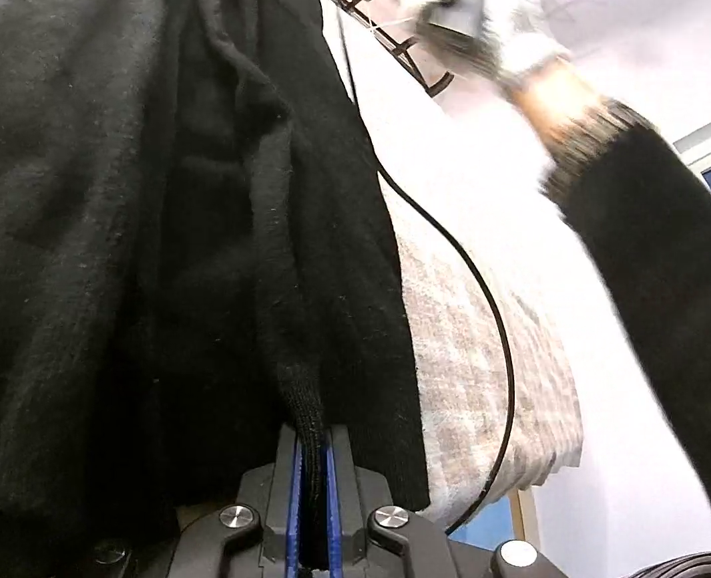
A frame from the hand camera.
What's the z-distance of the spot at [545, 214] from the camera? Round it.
Somewhere near 1.3 metres.

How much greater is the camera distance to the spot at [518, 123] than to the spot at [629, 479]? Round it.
Just about 0.6 metres.

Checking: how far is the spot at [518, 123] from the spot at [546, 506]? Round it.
That's roughly 1.4 metres.

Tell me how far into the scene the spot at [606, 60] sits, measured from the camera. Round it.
Approximately 1.3 metres.

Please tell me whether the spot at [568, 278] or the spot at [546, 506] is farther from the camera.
I think the spot at [568, 278].

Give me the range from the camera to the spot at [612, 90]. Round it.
1.2 metres from the camera.

